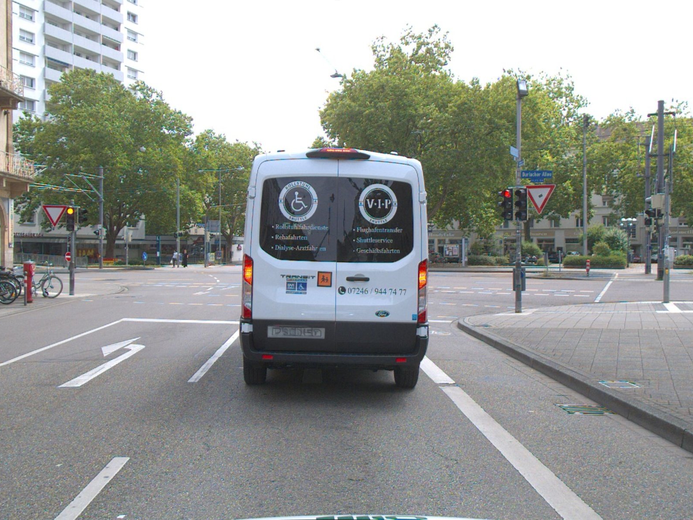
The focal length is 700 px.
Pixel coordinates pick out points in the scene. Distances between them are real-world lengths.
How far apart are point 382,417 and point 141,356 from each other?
5056 millimetres

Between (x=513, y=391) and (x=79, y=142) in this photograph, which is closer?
(x=513, y=391)

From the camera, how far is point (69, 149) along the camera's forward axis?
75532 millimetres

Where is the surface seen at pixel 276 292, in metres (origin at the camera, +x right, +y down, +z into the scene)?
(-0.71, 0.31, 7.07)

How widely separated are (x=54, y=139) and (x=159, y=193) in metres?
13.6

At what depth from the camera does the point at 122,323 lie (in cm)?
1595

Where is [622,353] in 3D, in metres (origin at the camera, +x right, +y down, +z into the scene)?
(3.87, 1.26, 9.88)

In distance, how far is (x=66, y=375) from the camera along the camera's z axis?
8788 mm

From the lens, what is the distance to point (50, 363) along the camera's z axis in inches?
397

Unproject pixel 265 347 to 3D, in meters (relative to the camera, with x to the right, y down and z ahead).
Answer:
(-0.80, 0.82, 6.89)

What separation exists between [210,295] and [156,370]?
52.4 ft

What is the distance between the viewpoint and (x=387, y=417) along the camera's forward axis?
661 centimetres

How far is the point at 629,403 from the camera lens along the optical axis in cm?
701

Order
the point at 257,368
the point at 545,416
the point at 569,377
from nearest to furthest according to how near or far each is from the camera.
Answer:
1. the point at 545,416
2. the point at 257,368
3. the point at 569,377

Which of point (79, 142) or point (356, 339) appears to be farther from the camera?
point (79, 142)

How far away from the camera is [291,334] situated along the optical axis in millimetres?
7150

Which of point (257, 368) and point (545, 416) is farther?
point (257, 368)

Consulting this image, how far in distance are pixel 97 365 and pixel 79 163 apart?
69.3 meters

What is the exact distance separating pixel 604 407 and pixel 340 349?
2819 millimetres

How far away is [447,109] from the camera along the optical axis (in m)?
58.3

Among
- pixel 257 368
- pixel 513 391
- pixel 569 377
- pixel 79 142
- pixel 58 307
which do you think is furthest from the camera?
pixel 79 142

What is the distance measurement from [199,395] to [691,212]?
7835cm

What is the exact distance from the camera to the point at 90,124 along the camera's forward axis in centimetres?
7360
